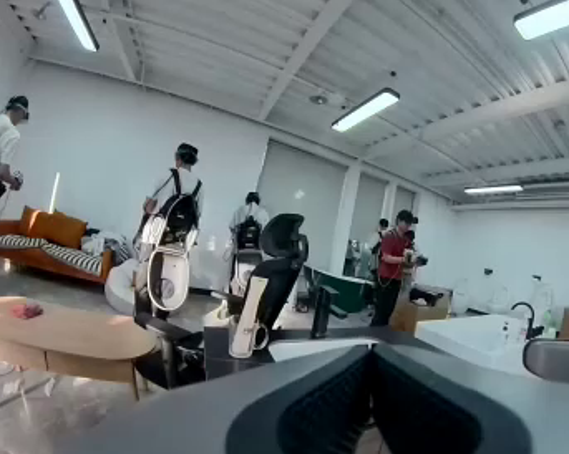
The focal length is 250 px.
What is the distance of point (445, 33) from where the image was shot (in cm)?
138.6

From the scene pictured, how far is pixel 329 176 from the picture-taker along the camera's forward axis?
172.20 inches

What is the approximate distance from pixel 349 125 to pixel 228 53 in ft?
5.388

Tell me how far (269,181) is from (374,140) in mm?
1826

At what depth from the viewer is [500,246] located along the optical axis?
3.709 meters

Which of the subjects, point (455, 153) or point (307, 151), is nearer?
point (455, 153)

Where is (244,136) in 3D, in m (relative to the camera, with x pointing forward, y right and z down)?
(3.861, -0.647, -1.367)

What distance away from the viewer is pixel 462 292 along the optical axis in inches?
173.66

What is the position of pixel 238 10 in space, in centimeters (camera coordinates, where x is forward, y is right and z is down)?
(191.5, -55.1, -189.6)

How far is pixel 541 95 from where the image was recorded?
1.317 metres

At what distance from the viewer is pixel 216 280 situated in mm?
3798

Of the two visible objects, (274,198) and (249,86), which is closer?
(249,86)

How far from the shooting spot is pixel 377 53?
1.932 metres

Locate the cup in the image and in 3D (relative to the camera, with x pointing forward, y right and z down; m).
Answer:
(243, 330), at (0.678, -0.121, 0.277)

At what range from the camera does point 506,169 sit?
9.578 feet

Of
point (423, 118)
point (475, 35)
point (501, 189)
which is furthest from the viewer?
point (501, 189)

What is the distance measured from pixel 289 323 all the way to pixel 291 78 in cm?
289.9

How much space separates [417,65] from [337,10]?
0.952 meters
